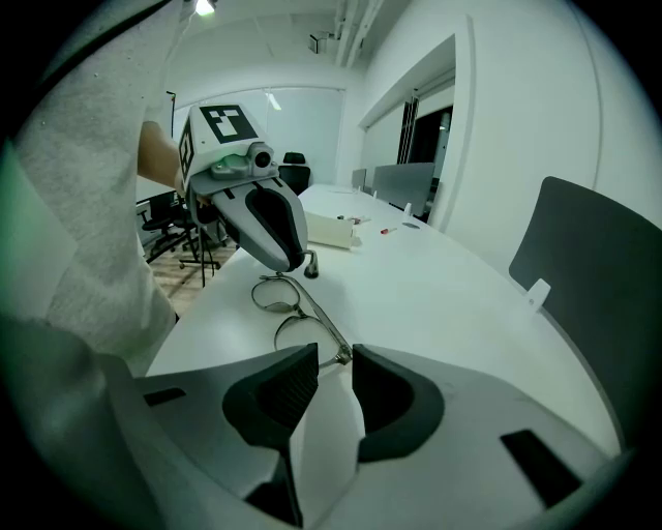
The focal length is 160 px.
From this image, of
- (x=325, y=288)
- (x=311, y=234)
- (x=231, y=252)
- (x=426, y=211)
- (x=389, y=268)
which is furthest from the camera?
(x=231, y=252)

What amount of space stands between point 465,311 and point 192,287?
5.986 ft

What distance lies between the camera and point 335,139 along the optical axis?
2.093 m

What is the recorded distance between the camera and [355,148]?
217.7 centimetres

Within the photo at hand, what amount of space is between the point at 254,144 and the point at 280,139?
9.022ft

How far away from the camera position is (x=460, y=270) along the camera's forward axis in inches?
11.21

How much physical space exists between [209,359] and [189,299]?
148.8cm

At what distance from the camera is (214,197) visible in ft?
0.400

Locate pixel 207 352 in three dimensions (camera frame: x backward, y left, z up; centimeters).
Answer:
(-11.1, 11.6, -7.9)

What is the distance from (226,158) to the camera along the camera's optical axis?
0.123 m

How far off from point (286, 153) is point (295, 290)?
263.9 cm

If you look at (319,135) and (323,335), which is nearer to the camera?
(323,335)

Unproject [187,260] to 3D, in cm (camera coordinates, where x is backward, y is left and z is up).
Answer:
(-141.6, 166.6, 7.4)

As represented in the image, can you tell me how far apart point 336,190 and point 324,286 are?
4.420 feet

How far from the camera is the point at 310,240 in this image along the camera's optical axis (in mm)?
313

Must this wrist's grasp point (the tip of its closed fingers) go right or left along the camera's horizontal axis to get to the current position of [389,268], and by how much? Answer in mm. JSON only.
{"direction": "right", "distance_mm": 105}

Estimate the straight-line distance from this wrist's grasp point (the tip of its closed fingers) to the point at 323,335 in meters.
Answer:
0.041

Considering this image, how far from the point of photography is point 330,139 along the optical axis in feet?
6.844

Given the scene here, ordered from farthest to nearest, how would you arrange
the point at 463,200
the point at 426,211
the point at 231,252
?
1. the point at 231,252
2. the point at 426,211
3. the point at 463,200

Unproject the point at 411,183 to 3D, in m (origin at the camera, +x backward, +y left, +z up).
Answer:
(-0.680, -0.389, 0.413)

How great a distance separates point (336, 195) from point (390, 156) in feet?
2.949

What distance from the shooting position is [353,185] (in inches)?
80.39

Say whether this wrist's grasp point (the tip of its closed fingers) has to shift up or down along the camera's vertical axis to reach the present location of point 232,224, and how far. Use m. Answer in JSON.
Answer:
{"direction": "up", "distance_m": 0.093}

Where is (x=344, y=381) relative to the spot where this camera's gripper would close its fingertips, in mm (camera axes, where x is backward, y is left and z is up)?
(-3, -17, -39)

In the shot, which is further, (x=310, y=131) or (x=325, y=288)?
(x=310, y=131)

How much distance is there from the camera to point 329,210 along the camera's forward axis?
60.4cm
